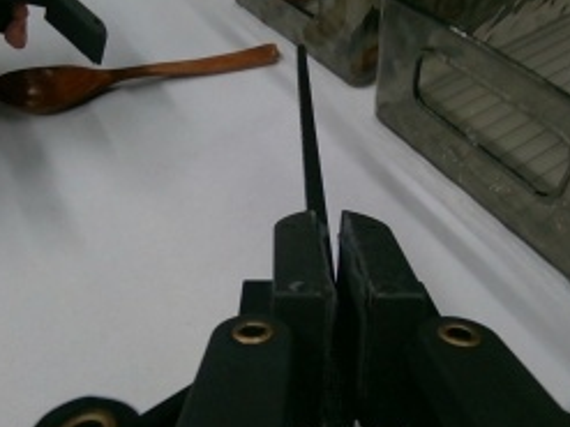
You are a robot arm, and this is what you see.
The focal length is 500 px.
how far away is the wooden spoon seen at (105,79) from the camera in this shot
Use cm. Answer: Roughly 31.7 cm
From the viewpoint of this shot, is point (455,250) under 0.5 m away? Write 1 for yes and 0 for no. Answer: 1
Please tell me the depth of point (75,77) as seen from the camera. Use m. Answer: Roughly 0.320 m
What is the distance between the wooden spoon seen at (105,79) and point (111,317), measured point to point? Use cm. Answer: Roughly 16.7 cm
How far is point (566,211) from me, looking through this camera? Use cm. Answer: Roughly 19.5 cm
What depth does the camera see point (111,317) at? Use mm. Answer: Roughly 222 mm
